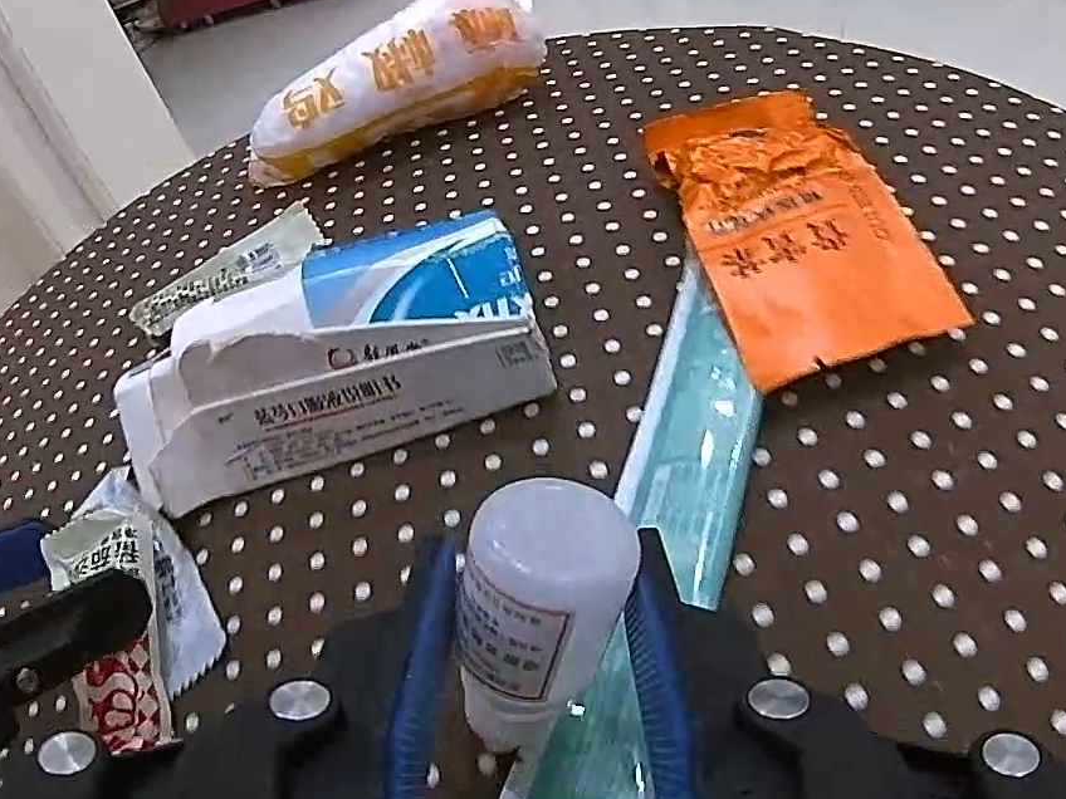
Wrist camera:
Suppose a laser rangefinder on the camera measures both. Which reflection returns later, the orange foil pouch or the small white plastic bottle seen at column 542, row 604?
the orange foil pouch
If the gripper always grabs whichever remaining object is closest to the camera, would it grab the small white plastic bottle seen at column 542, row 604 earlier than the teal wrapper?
yes
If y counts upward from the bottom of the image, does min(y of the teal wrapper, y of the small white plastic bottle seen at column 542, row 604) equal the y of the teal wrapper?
no
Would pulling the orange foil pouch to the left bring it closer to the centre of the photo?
yes
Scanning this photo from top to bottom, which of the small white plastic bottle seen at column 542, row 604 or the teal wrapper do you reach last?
the small white plastic bottle
